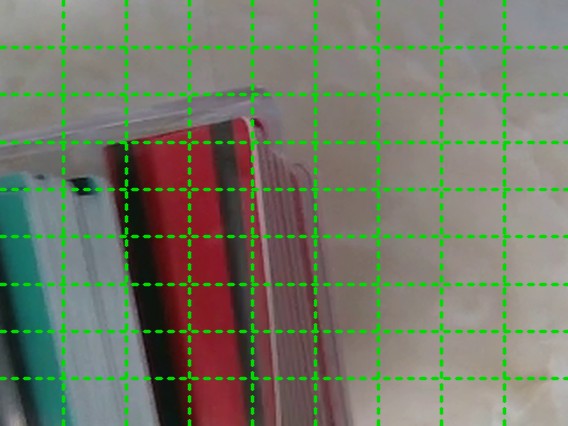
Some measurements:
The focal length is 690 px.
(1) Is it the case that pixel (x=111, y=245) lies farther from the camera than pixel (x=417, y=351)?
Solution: No.
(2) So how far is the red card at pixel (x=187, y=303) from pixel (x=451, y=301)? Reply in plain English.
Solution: Measured in 3D, the distance from the red card at pixel (x=187, y=303) to pixel (x=451, y=301) is 8.9 centimetres.
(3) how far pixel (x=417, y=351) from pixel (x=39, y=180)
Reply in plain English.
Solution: The direct distance between pixel (x=417, y=351) and pixel (x=39, y=180) works out to 11.4 centimetres.
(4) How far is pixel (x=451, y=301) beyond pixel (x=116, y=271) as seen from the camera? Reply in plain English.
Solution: Seen from the camera, pixel (x=451, y=301) lies further off than pixel (x=116, y=271) by about 6.6 centimetres.
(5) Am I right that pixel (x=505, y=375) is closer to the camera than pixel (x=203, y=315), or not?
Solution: No.
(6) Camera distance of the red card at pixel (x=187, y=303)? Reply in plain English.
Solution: Seen from the camera, the red card at pixel (x=187, y=303) lies at a depth of 12.6 centimetres.
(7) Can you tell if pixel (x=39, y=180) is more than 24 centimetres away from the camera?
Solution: No.
